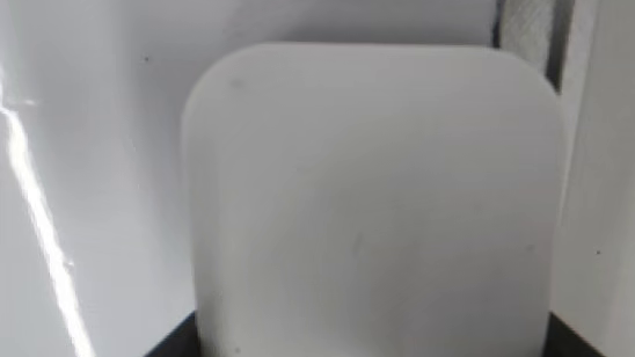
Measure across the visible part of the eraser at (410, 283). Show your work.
True size ≈ 5.9 cm
Endpoints: (196, 283), (548, 283)
Size in the image = 548 - 196 = 352 px
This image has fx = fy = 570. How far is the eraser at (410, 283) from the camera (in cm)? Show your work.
Depth = focal length * true size / size in the image = 570 * 5.9 / 352 = 9.6 cm
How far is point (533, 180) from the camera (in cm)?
8.9
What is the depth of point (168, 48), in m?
0.12
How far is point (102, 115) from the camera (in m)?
0.12
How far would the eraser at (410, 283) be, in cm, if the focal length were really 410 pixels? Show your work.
Depth = focal length * true size / size in the image = 410 * 5.9 / 352 = 6.9 cm
